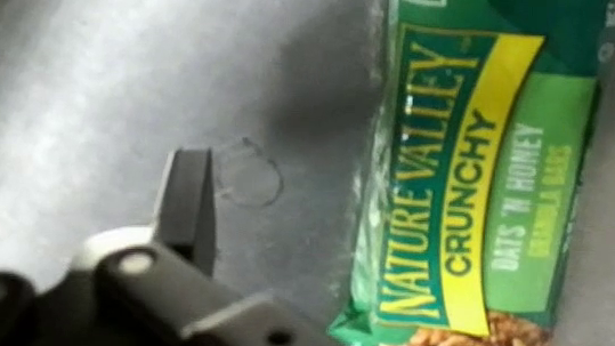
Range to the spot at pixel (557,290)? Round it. The range from the camera to the spot at pixel (557,290) is 17 centimeters.
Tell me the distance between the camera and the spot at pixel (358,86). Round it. The spot at pixel (358,86) lies at roughly 17 centimeters from the camera.
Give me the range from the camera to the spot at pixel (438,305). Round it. The spot at pixel (438,305) sits 17 centimeters from the camera.
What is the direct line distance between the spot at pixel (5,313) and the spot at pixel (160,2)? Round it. The distance separating the spot at pixel (5,313) and the spot at pixel (160,2) is roughly 8 centimeters.
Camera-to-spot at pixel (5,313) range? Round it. The photo places the spot at pixel (5,313) at a depth of 11 centimeters.
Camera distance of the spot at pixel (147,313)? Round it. From the lens, the spot at pixel (147,313) is about 11 centimeters away.
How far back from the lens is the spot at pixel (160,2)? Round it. Looking through the camera, the spot at pixel (160,2) is about 17 centimeters away.
